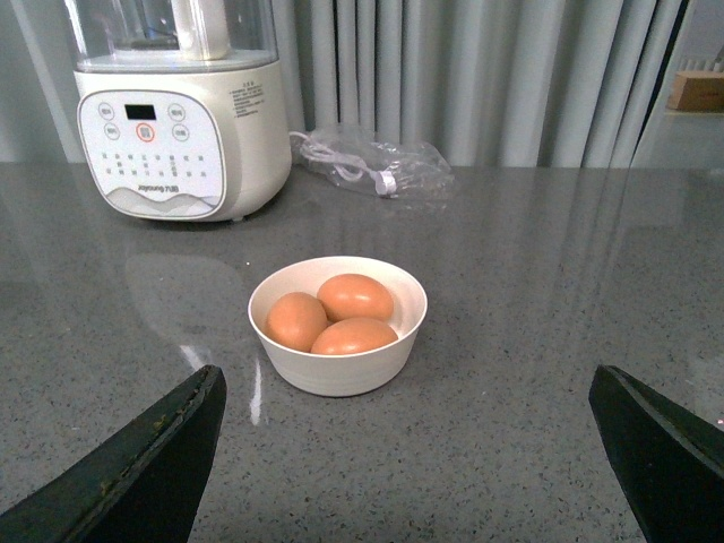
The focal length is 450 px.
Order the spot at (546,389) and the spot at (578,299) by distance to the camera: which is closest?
The spot at (546,389).
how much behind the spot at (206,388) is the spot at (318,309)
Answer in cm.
21.9 centimeters.
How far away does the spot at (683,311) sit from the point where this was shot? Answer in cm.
36.7 centimeters.
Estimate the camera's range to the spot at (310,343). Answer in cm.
29.2 centimeters.
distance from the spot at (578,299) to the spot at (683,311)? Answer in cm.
8.1 centimeters.
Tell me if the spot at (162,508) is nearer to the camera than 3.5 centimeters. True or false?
False.
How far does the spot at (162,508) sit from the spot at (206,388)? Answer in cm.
2.3 centimeters.
